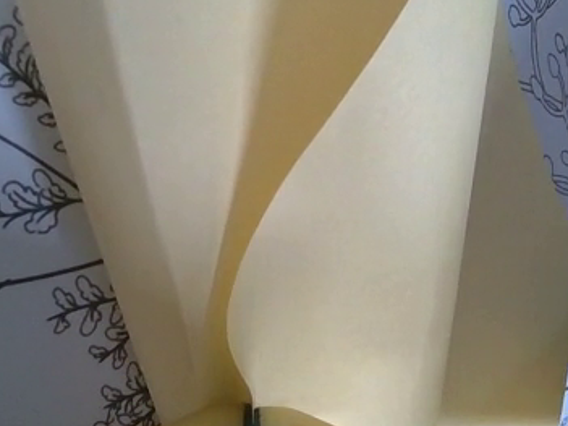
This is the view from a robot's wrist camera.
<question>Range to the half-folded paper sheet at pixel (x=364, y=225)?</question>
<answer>Looks like 9.3 centimetres.</answer>
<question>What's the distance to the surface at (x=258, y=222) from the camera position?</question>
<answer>Close to 8.5 centimetres.</answer>
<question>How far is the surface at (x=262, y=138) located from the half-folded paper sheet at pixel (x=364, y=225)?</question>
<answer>approx 2.1 centimetres</answer>
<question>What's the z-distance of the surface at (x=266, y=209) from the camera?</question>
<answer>Around 8.5 centimetres.</answer>
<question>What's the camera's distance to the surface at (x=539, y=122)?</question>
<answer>Somewhere near 13.4 centimetres.</answer>
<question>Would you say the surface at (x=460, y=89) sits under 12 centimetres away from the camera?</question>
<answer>yes</answer>
